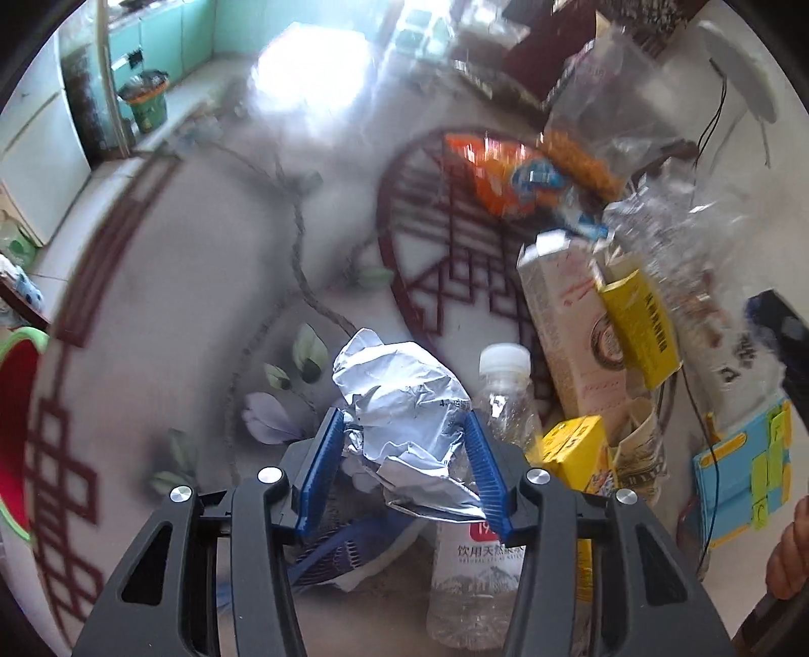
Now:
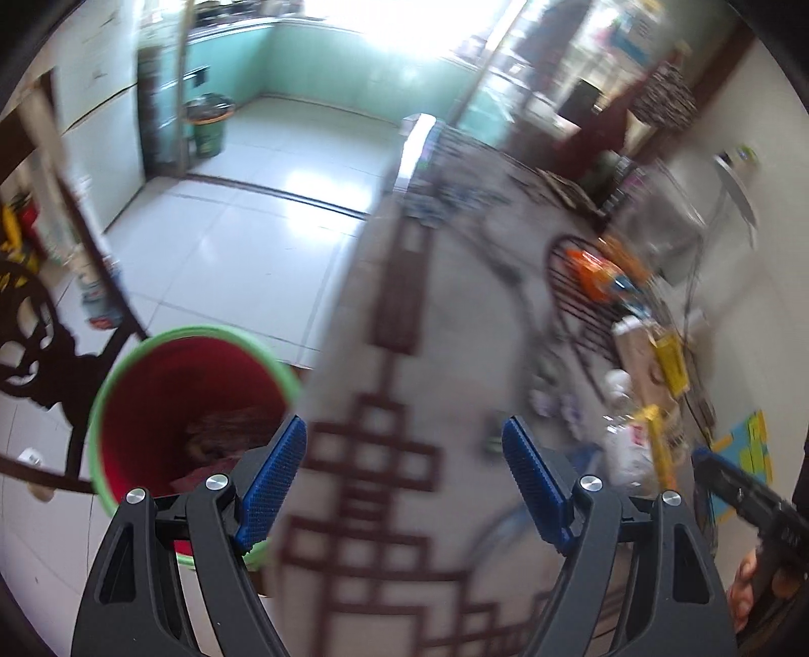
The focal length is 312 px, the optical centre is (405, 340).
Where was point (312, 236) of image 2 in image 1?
hidden
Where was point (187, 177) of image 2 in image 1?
[132, 155]
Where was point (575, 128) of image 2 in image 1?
[527, 30]
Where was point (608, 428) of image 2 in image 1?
hidden
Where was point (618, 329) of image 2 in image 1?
[525, 258]
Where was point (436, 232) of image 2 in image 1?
[184, 162]
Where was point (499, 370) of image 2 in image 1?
[186, 358]
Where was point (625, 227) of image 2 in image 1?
[575, 117]
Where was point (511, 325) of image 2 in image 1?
[241, 273]
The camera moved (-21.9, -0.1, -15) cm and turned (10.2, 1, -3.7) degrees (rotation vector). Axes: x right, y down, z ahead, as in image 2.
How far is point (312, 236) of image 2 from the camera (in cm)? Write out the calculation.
In image 1: hidden, so can't triangulate
Depth ≈ 125.9 cm
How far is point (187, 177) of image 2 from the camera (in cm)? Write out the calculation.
In image 1: (132, 155)
Lens distortion: too large to triangulate
Depth ≈ 117.8 cm
